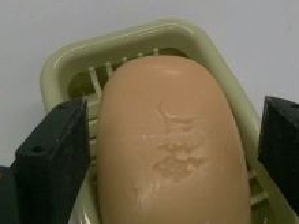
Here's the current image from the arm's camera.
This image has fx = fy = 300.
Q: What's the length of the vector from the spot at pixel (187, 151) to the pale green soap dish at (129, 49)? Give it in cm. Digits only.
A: 8.1
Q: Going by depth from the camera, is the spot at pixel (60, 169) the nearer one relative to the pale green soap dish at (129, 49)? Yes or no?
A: Yes
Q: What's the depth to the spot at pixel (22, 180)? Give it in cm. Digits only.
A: 6.7
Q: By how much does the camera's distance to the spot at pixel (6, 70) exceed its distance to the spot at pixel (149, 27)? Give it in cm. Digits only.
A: 2.3
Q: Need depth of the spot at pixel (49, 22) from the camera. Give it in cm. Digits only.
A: 18.2
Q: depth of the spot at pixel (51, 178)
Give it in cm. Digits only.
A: 6.7
